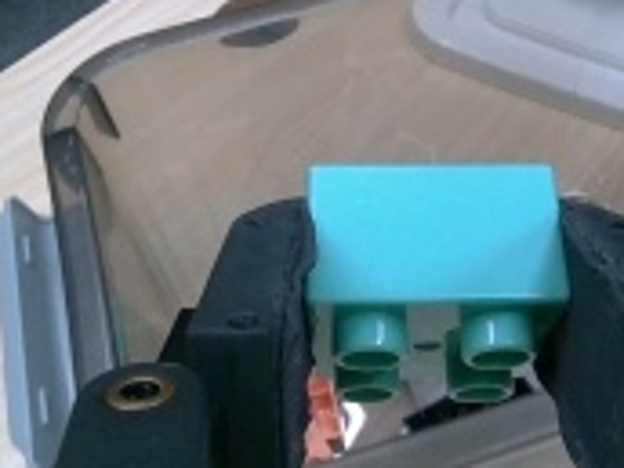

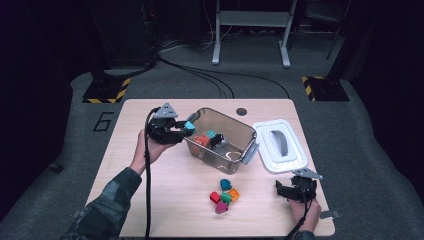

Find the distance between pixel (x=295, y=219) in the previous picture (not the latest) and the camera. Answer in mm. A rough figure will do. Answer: Roughly 99 millimetres.
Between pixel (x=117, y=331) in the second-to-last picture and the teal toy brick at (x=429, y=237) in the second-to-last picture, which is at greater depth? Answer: Pixel (x=117, y=331) in the second-to-last picture, it's more distant.
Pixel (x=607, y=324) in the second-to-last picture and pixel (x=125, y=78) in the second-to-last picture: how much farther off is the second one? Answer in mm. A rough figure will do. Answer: Roughly 177 millimetres farther from the camera.
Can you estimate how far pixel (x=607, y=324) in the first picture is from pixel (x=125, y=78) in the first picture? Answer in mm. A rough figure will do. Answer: 208 millimetres or so.
